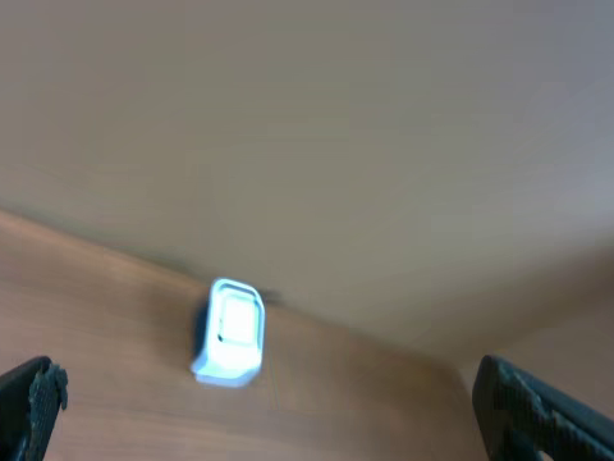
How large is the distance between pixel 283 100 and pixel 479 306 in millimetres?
666

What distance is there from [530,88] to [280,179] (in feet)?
1.092

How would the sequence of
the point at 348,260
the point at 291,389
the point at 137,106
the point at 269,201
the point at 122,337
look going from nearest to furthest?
the point at 137,106 < the point at 122,337 < the point at 269,201 < the point at 291,389 < the point at 348,260

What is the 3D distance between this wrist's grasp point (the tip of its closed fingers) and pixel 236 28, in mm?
415

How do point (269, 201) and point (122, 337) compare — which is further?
point (269, 201)

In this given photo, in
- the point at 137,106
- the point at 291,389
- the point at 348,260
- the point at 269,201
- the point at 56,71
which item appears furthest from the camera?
the point at 348,260

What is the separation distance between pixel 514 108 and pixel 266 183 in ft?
1.106

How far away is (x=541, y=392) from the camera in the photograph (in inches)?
3.05

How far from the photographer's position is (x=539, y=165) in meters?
0.641

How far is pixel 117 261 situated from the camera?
0.604m

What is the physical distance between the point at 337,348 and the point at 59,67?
2.184ft

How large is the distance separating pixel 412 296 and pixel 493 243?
18.2 centimetres

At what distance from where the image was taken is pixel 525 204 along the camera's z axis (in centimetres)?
70.0

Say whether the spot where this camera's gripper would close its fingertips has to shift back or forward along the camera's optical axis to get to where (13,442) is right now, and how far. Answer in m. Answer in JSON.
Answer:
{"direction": "back", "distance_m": 0.019}

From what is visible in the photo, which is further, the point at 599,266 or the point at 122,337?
the point at 599,266

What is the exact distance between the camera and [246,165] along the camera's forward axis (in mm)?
555

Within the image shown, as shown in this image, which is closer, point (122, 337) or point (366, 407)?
point (122, 337)

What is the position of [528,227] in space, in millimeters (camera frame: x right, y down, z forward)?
(379, -5, 748)

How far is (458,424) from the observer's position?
0.960 m

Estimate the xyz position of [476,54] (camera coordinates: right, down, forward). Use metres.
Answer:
(0.193, -0.202, 0.493)

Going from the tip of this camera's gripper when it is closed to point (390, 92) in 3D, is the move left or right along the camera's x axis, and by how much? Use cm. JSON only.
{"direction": "right", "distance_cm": 11.0}

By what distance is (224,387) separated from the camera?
1.967ft

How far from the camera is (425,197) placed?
65.5 cm

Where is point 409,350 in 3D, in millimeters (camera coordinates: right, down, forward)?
(244, 286, 1016)

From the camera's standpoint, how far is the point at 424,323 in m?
0.942

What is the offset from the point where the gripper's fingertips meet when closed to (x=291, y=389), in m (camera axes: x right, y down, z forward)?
(-0.017, 0.229, 0.589)

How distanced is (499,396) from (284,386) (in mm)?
638
